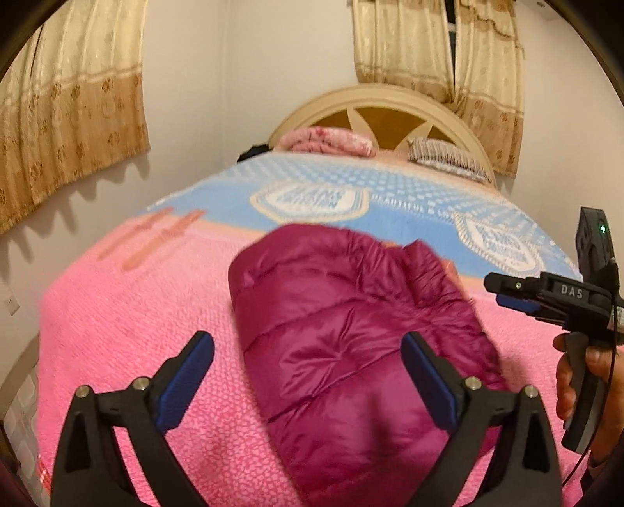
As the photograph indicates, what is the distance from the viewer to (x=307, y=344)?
15.5cm

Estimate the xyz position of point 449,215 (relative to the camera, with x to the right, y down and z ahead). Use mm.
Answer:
(426, -151, 605)

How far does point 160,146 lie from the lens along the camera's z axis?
1.223m

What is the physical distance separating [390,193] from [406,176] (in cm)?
33.9

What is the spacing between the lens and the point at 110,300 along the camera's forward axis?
11.08 inches

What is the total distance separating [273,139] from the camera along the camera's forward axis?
1736 mm

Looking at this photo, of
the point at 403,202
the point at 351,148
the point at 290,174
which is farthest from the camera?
the point at 351,148

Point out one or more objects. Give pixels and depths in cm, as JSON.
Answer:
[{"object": "folded magenta puffer jacket", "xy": [351, 332], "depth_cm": 16.0}, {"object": "bedspread", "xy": [137, 332], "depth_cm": 24.6}, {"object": "cream headboard", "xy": [374, 105], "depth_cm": 139.8}, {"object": "pink pillow", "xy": [328, 142], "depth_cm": 120.8}, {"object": "striped pillow", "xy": [449, 158], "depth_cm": 123.0}]

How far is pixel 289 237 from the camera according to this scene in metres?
0.262

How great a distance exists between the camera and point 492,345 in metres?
0.156

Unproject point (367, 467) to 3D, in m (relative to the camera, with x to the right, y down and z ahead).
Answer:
(0.035, 0.113, 0.096)

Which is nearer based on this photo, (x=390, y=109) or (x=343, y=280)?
(x=343, y=280)

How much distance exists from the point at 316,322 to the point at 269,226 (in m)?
0.341

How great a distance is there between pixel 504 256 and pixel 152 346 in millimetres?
718

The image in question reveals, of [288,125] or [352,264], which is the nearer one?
[352,264]

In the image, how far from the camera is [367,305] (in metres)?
0.184

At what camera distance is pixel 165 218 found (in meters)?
0.508

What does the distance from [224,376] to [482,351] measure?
0.240 meters
